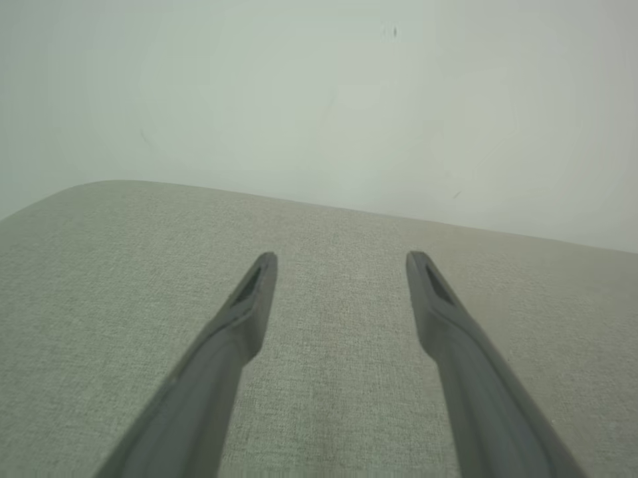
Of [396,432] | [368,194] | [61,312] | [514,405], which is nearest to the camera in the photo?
[514,405]

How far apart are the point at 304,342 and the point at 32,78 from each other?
2.188ft

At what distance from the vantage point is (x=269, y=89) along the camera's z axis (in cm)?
54.8

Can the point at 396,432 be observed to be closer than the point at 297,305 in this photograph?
Yes

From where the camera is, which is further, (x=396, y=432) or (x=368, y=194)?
(x=368, y=194)

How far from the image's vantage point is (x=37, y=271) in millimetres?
271

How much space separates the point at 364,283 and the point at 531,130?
487 millimetres

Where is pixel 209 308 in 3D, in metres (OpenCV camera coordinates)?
(-0.084, 0.054, 0.250)

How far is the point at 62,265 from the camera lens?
0.915 feet

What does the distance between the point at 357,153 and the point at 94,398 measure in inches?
20.22

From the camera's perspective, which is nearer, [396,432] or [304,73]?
[396,432]

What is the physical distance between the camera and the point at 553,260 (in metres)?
0.400

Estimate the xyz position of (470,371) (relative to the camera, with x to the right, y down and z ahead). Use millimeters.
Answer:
(32, 28, 65)

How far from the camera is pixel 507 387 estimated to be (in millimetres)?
58

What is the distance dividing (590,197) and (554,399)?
1.884ft

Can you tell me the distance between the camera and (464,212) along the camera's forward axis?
0.628 metres

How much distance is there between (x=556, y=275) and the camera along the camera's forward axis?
357 mm

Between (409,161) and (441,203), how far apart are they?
0.357ft

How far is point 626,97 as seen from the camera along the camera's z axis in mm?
518

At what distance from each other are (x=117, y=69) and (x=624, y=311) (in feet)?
2.564

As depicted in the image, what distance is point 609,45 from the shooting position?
486 mm

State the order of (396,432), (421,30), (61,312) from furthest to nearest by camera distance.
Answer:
(421,30), (61,312), (396,432)

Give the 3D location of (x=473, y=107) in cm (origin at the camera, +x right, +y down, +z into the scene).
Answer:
(26.6, -22.8, 54.3)
